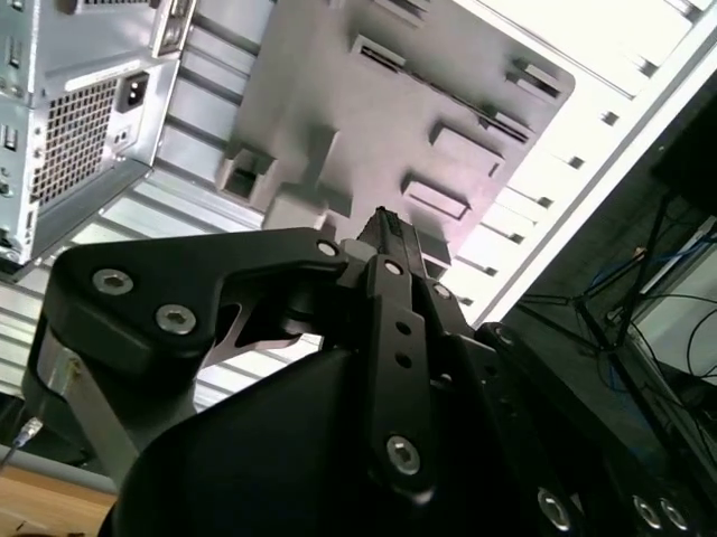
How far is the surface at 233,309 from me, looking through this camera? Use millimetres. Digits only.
98
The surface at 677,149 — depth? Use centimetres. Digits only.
113.2
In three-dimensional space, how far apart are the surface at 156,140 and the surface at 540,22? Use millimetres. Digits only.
301
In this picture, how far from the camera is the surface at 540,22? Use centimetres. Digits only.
30.7
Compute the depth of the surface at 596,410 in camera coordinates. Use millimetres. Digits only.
1636
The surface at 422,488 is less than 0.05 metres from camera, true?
Nope
